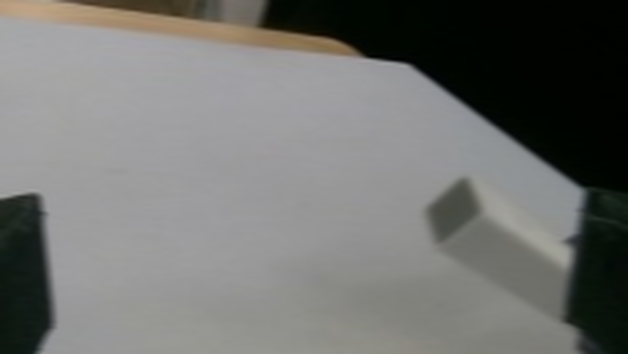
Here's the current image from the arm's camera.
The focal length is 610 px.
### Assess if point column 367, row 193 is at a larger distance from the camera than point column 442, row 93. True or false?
False.

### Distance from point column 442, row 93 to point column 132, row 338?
501 millimeters.

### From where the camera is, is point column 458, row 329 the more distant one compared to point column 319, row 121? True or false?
False.

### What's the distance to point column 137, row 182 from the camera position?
292 millimeters.

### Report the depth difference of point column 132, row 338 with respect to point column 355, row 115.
-281 millimeters.

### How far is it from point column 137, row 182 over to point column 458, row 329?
173 millimeters.

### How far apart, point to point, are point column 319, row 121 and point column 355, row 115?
51 millimeters.

